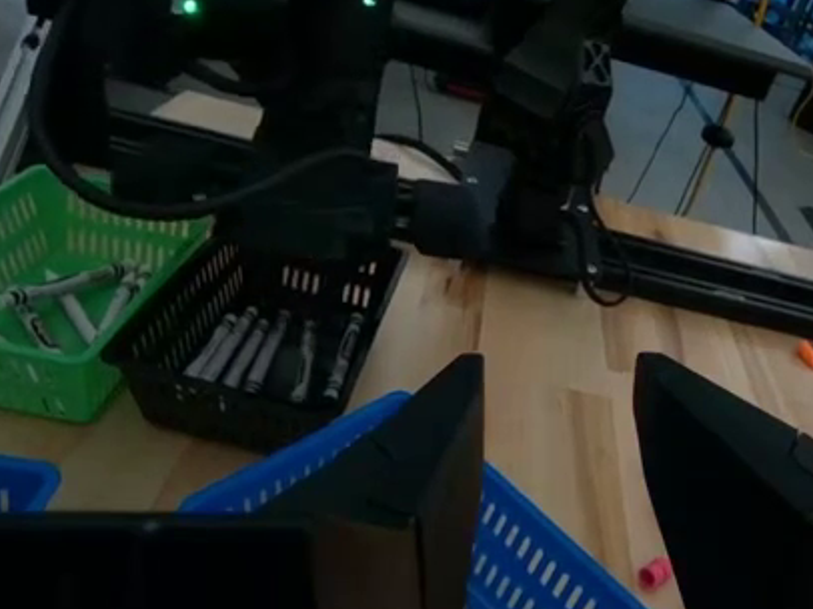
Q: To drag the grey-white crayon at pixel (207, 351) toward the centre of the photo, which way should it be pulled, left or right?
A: right
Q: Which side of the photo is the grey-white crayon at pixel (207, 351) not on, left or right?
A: right
